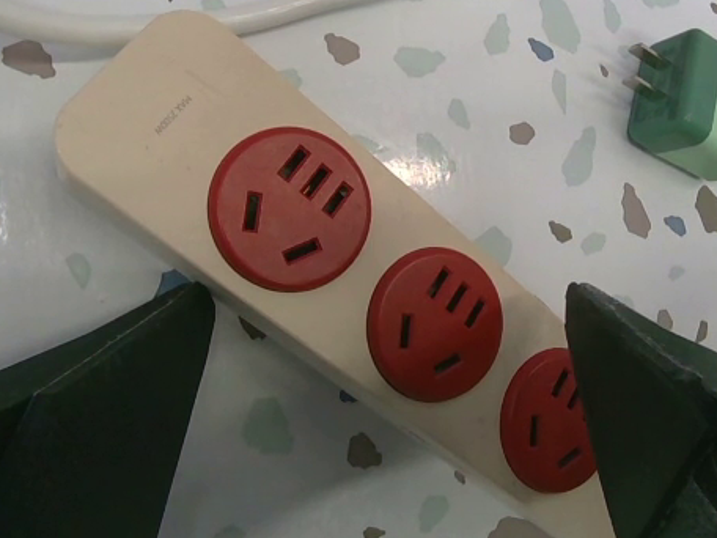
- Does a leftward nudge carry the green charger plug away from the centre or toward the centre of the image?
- toward the centre
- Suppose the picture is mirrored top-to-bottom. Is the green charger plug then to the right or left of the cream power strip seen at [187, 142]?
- right
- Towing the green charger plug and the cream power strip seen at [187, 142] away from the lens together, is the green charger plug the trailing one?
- no
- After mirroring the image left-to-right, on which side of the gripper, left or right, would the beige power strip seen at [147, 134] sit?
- right
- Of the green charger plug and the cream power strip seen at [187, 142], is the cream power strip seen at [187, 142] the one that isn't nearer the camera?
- no
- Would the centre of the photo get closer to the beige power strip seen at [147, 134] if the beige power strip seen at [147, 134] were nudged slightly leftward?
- no
